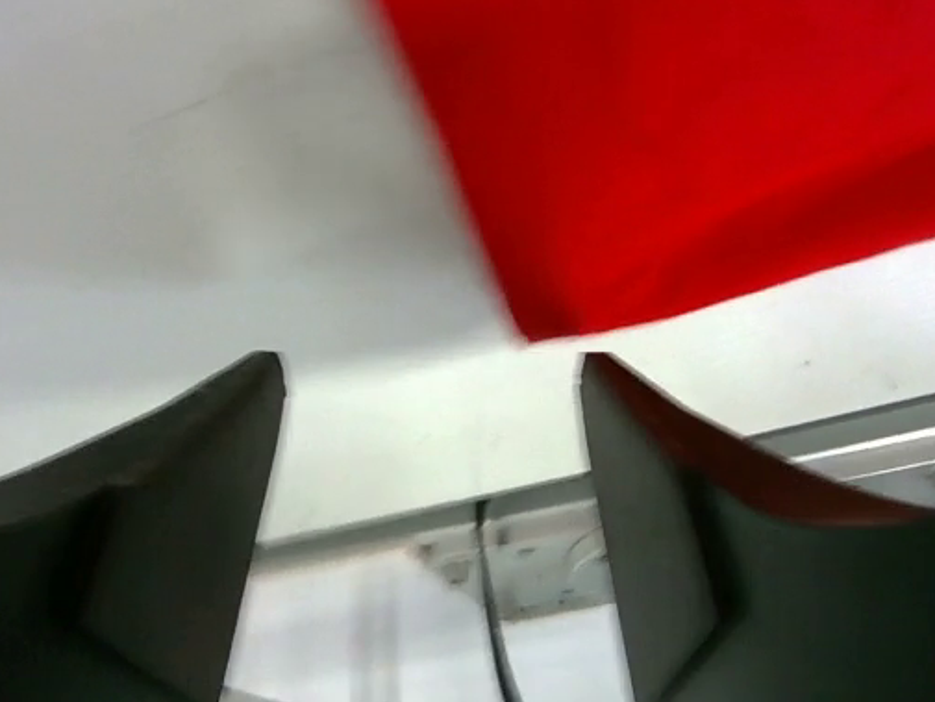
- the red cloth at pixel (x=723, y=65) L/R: right
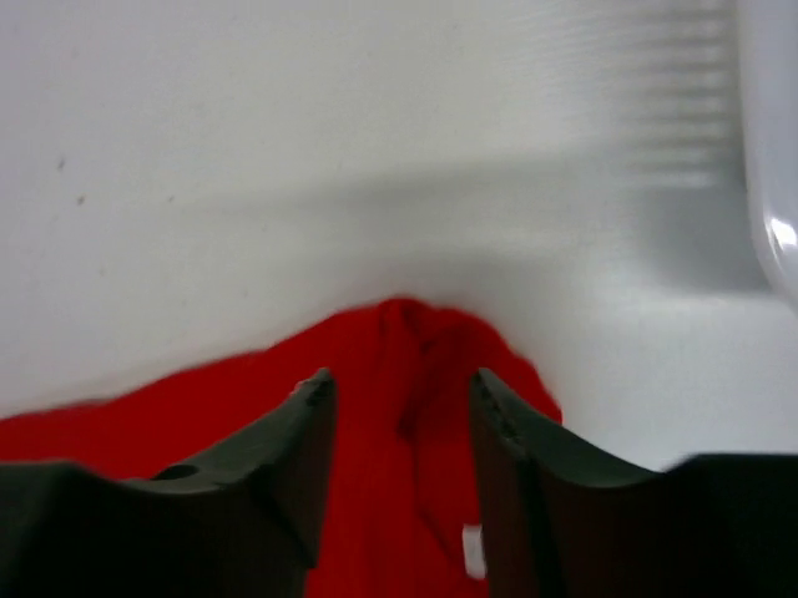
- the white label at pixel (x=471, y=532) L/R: right
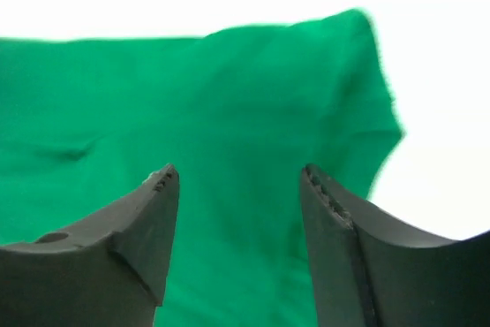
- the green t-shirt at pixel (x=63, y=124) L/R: left
